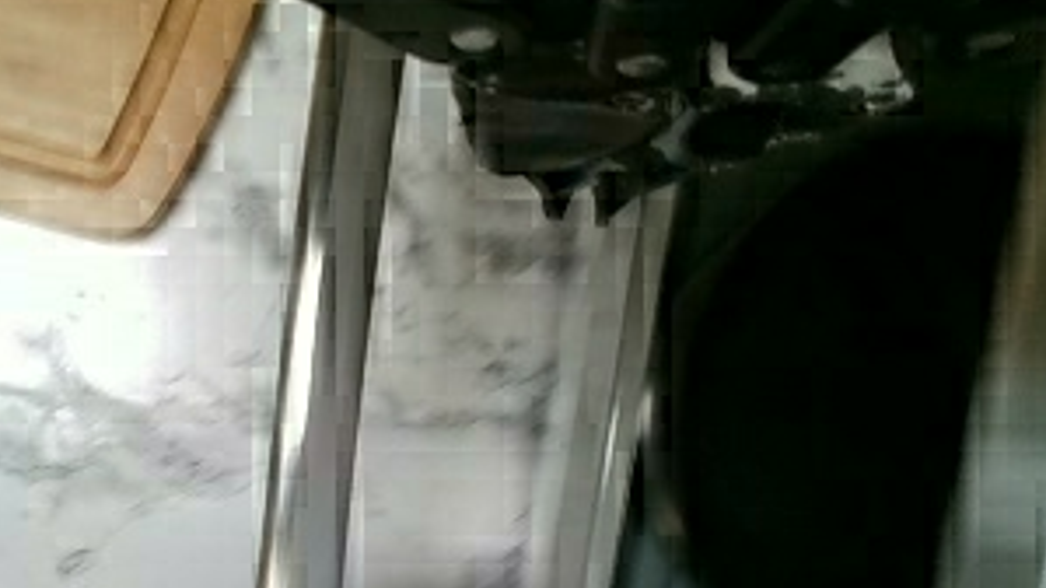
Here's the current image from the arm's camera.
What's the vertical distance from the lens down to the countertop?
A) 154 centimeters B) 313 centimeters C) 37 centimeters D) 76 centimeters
C
